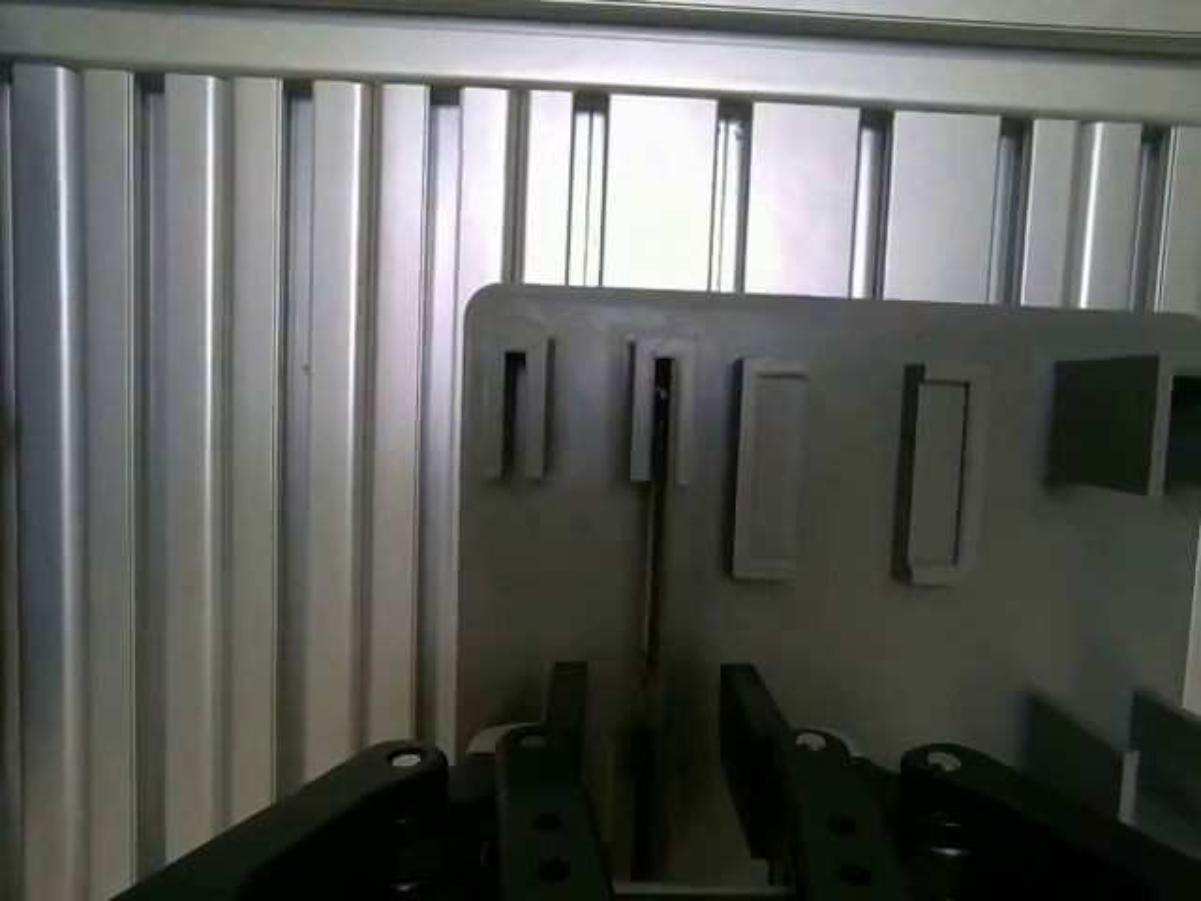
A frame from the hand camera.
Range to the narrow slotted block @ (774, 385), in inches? That's 7.5 inches.
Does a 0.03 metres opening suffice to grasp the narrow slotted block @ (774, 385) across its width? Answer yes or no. yes
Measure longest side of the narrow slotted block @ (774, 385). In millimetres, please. My estimate is 57 millimetres.
